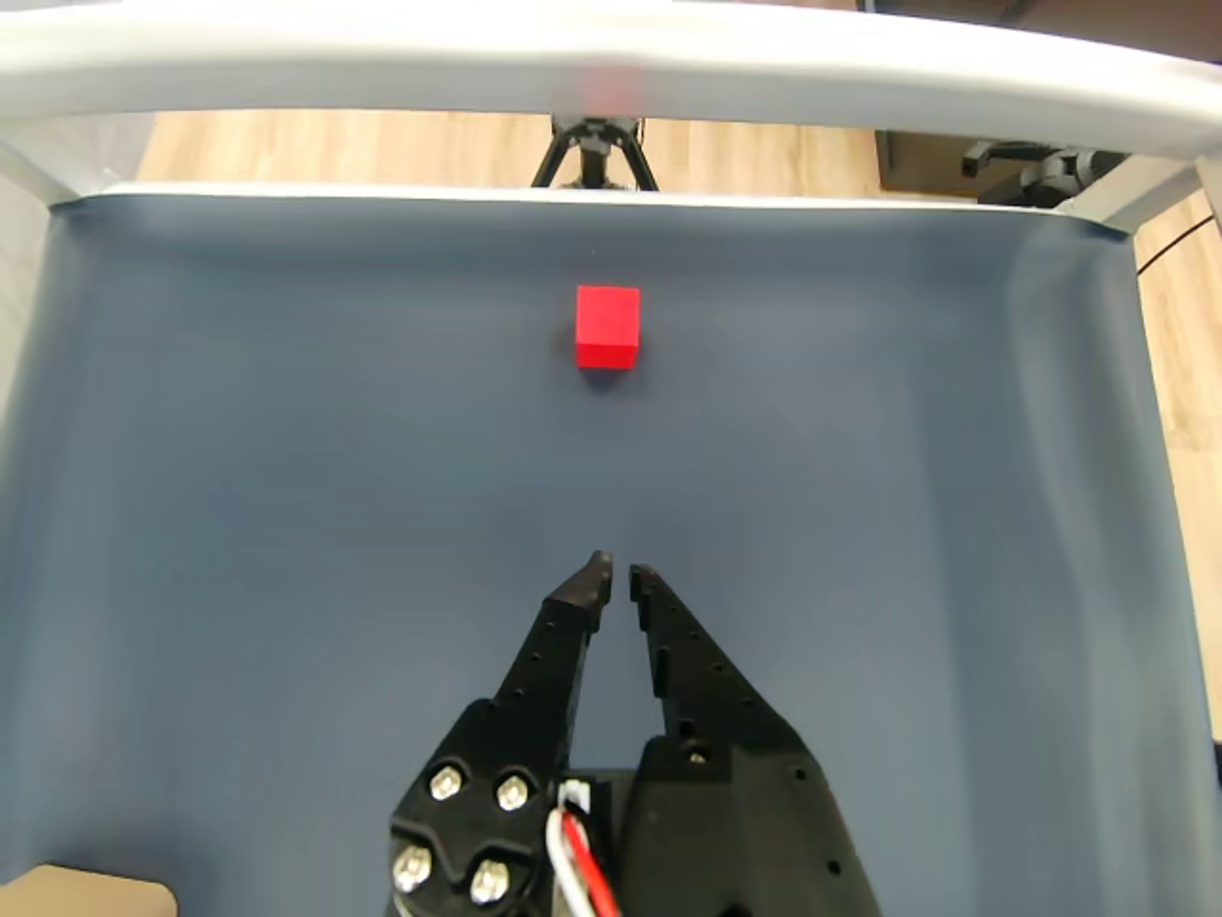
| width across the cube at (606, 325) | 31mm |
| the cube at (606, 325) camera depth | 221mm |
